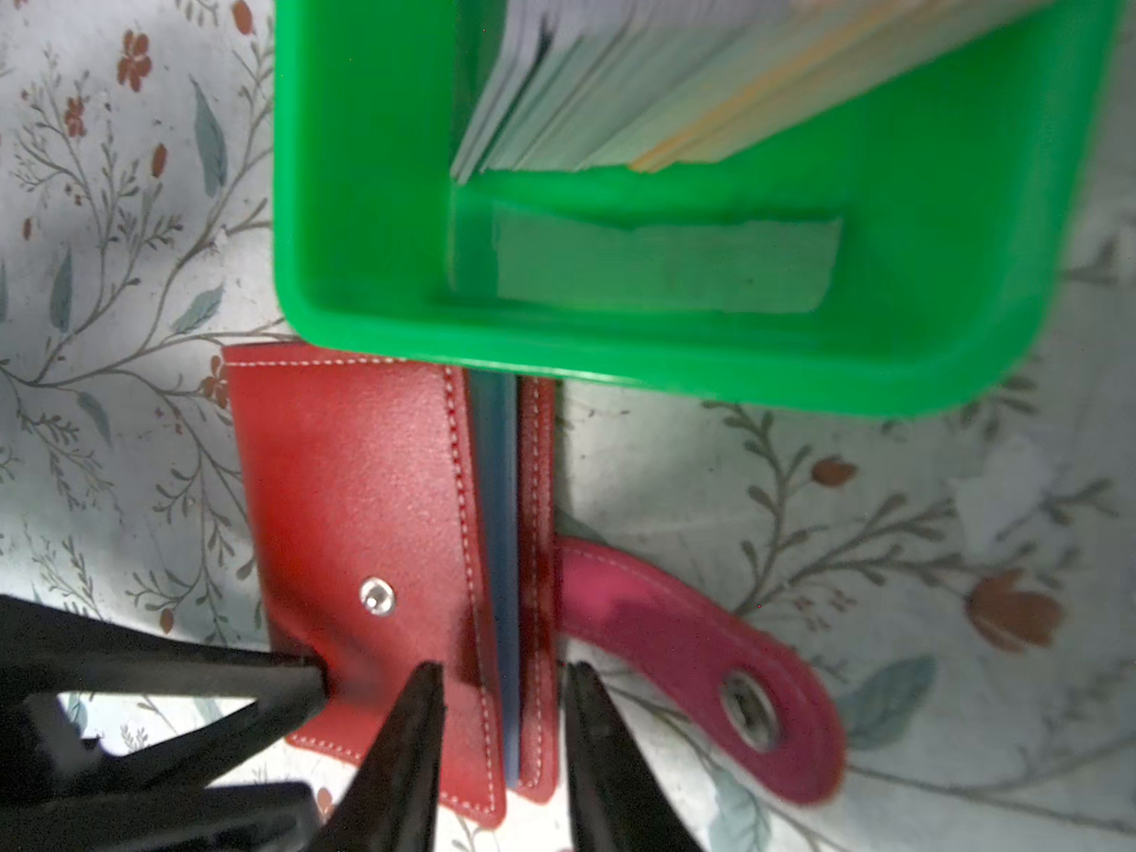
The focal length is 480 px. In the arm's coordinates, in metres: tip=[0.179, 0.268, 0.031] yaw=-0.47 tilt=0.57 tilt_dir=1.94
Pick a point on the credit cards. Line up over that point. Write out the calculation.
Credit cards: at (622, 96)
Going straight down, the gripper lands at: (519, 662)
Error right in the image ≈ 0.025 m
Error up in the image ≈ 0.091 m
Image right, in the arm's axes = (cos(yaw), sin(yaw)) = (cos(-0.47), sin(-0.47)) = (0.892, -0.453)
Image up, in the arm's axes = (-sin(yaw), cos(yaw)) = (0.453, 0.892)
Move = error right × image right + error up × image up = 0.025 × (0.892, -0.453) + 0.091 × (0.453, 0.892) = (0.064, 0.070) m
Goal = tip + move = (0.179, 0.268) + (0.064, 0.070) = (0.243, 0.338) m
Distance to move = √(0.064² + 0.070²) = 0.095 m
Lined up before moving (within 0.02 m)? 0.095 ≥ 0.02, so no
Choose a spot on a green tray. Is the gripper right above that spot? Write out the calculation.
Green tray: at (364, 221)
Going straight down, the gripper lands at: (519, 662)
Error right in the image ≈ -0.020 m
Error up in the image ≈ 0.084 m
Image right, in the arm's axes = (cos(yaw), sin(yaw)) = (cos(-0.47), sin(-0.47)) = (0.892, -0.453)
Image up, in the arm's axes = (-sin(yaw), cos(yaw)) = (0.453, 0.892)
Move = error right × image right + error up × image up = -0.020 × (0.892, -0.453) + 0.084 × (0.453, 0.892) = (0.020, 0.084) m
Goal = tip + move = (0.179, 0.268) + (0.020, 0.084) = (0.199, 0.352) m
Distance to move = √(0.020² + 0.084²) = 0.086 m
Lined up (within 0.02 m)? 0.086 ≥ 0.02, so no
